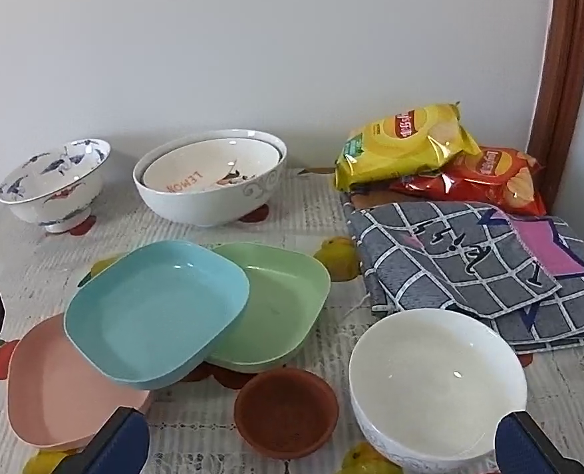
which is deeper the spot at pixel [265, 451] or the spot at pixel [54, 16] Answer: spot at pixel [54, 16]
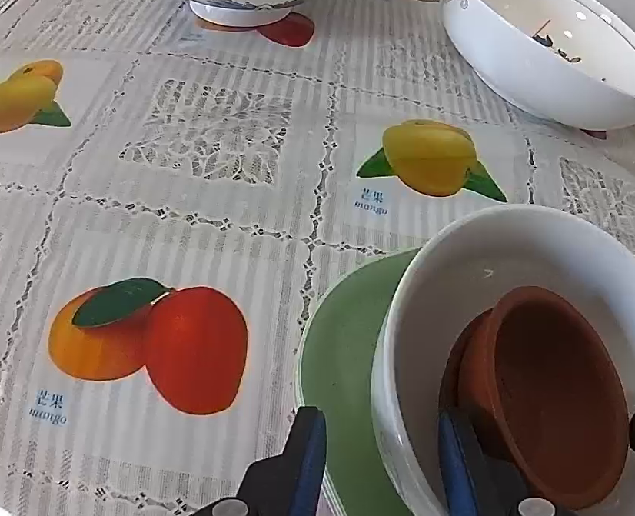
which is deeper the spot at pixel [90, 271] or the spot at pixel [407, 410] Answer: spot at pixel [90, 271]
